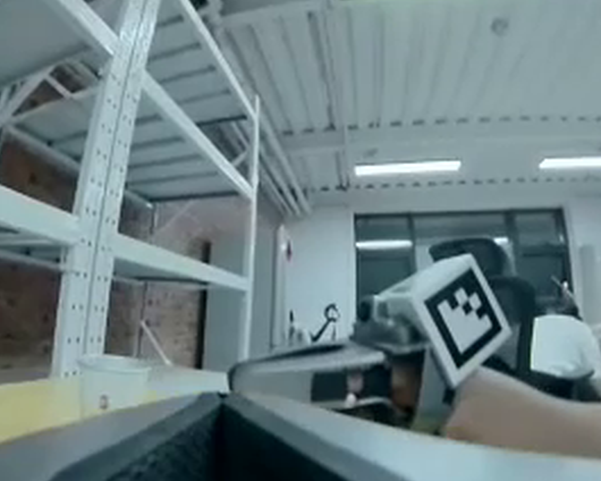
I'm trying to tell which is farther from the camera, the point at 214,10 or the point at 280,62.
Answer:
the point at 280,62
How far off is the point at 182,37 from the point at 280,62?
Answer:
1.80 m
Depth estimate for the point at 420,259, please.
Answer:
5.54 m
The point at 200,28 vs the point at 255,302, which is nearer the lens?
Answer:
the point at 200,28
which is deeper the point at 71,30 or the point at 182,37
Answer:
the point at 182,37
